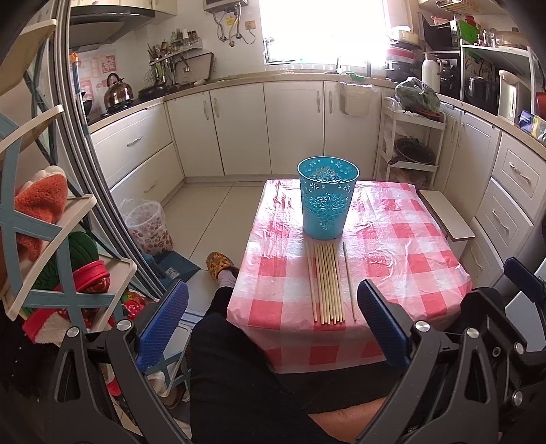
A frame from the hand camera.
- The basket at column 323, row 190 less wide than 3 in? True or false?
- false
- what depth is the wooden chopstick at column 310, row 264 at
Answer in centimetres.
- 42.3 cm
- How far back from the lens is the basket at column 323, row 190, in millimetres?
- 385 mm
